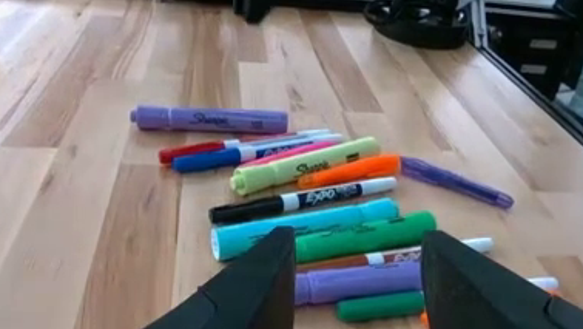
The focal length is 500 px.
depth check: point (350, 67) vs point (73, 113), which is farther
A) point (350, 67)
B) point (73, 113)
A)
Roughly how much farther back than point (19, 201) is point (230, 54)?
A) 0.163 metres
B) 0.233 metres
B)
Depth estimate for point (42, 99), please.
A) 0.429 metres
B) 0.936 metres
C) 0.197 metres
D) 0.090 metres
A)
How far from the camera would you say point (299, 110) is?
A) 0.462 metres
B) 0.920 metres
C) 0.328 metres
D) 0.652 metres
A)
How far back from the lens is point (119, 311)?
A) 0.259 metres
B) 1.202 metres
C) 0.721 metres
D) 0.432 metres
A)
